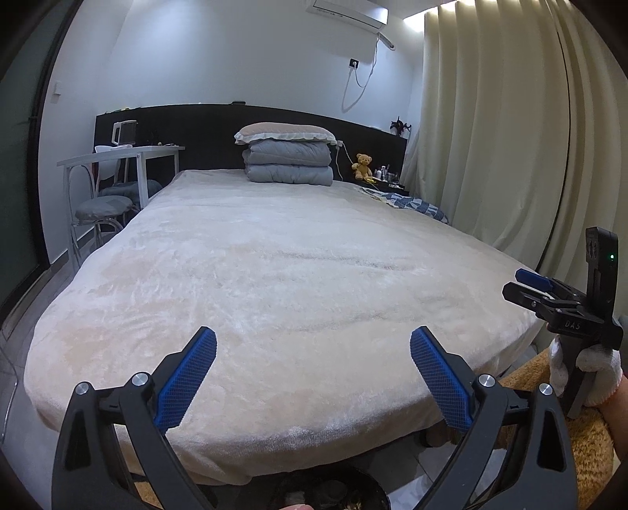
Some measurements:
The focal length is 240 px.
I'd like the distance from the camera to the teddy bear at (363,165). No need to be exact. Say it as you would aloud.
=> two hundred fourteen centimetres
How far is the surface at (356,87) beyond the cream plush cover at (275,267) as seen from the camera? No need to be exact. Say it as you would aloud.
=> one hundred forty-one centimetres
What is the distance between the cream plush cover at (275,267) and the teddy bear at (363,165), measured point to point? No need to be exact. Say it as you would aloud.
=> two hundred centimetres
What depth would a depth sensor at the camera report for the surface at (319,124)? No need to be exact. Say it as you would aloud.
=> one hundred ninety-one centimetres
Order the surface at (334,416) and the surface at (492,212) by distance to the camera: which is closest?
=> the surface at (334,416)
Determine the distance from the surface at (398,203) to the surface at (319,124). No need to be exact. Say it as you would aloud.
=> one hundred eight centimetres
